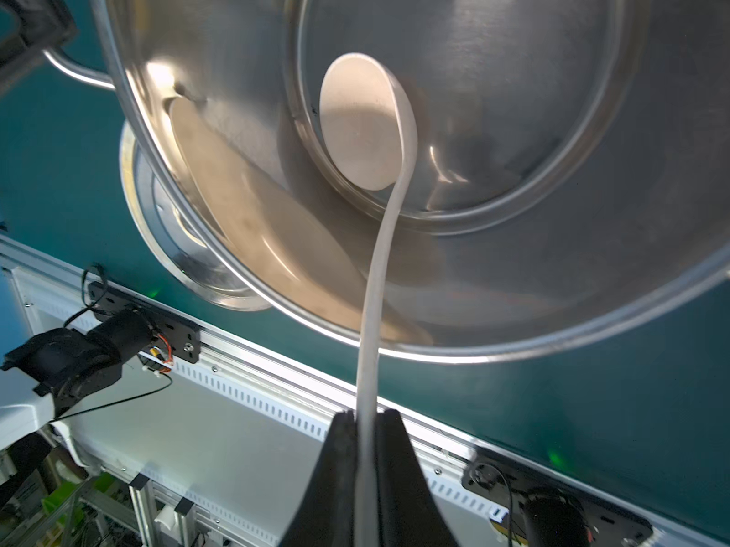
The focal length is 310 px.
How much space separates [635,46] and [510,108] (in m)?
0.081

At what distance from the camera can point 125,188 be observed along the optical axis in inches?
14.77

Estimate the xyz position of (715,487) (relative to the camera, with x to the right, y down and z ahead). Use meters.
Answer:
(0.355, 0.203, 0.329)

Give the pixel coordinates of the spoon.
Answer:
[363, 127]

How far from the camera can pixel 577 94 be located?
226 mm

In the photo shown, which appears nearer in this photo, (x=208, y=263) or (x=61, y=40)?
(x=61, y=40)

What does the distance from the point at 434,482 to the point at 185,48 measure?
513mm

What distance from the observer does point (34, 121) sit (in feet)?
1.231

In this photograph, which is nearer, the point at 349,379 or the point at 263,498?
the point at 349,379

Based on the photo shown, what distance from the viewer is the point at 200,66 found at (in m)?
0.174

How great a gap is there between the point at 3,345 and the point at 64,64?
727 millimetres

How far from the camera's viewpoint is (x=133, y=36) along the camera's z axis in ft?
0.432

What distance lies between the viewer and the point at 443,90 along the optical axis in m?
0.245

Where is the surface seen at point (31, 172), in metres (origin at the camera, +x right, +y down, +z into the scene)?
(-0.473, -0.133, 0.415)

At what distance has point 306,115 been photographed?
0.277m

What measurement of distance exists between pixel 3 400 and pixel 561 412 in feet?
1.928

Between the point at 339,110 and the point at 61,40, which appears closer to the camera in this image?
the point at 61,40

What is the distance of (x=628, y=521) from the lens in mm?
369
